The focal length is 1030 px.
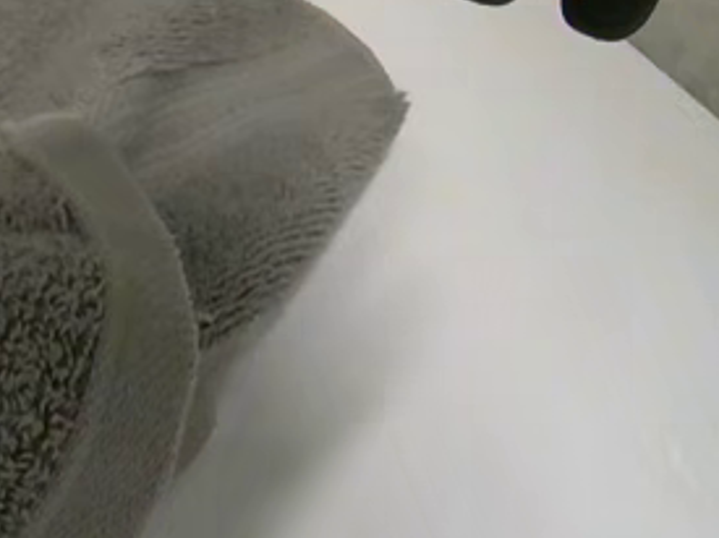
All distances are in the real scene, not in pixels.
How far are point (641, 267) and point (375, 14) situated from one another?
0.158 metres

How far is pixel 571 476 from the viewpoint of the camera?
0.308 metres

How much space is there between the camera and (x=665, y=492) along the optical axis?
12.99 inches

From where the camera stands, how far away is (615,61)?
2.032 ft

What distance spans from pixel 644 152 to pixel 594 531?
28.2cm

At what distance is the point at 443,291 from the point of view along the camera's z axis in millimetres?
339

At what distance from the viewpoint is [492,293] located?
13.99 inches

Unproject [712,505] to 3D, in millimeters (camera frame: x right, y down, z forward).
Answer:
(107, 72, 340)

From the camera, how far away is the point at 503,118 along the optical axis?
0.463 meters

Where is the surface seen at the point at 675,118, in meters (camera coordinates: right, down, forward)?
(0.176, -0.086, 0.606)

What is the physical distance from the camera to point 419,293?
0.331 meters

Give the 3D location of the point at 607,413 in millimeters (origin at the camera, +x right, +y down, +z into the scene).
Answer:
(77, 45, 341)

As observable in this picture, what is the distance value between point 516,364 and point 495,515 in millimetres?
65

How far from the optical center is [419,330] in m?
0.317

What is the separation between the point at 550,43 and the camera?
0.575 m
